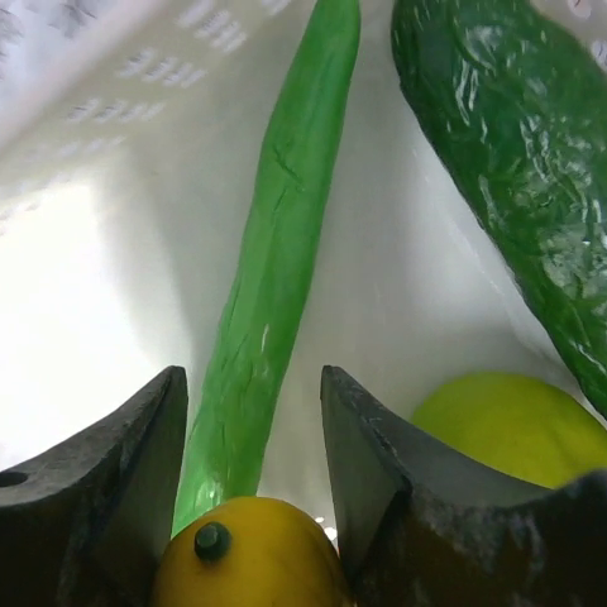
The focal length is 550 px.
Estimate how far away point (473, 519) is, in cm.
4.5
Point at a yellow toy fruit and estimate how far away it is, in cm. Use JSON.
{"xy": [253, 557], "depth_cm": 8.8}
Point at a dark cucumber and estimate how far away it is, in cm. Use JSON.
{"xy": [562, 177], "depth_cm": 13.2}
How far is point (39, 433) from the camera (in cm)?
22.4
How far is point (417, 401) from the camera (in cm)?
20.3
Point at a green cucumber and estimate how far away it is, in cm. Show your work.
Location: (301, 139)
Edges: (239, 260), (311, 278)
Size in the image = √((311 - 239)² + (278 - 260)²) = 74 px
Physical size ≈ 2.2 cm
Distance = focal length × physical size / size in the image = 550 × 2.2 / 74 = 16.4 cm
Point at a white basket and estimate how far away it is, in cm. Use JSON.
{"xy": [33, 285], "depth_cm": 19.9}
